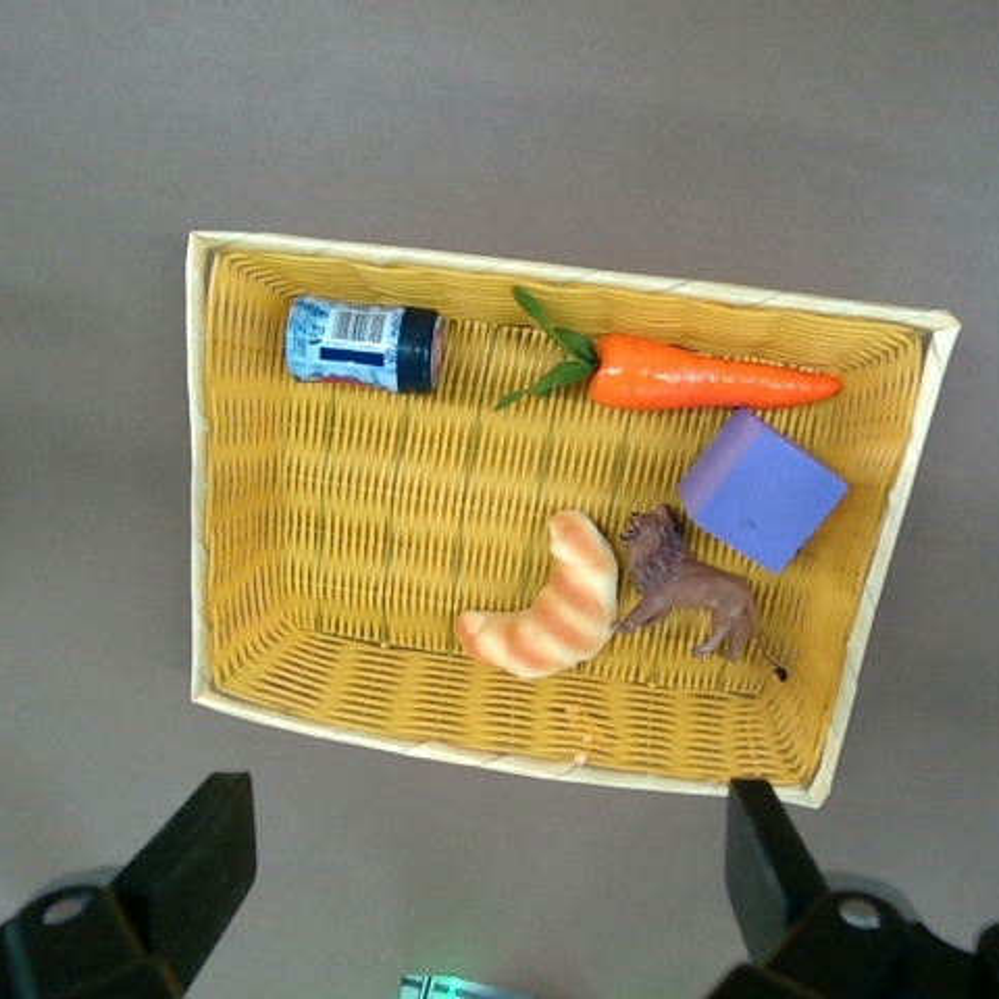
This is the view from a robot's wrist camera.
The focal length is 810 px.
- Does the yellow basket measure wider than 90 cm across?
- Nope.
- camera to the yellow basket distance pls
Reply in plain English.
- Somewhere near 50.8 cm.
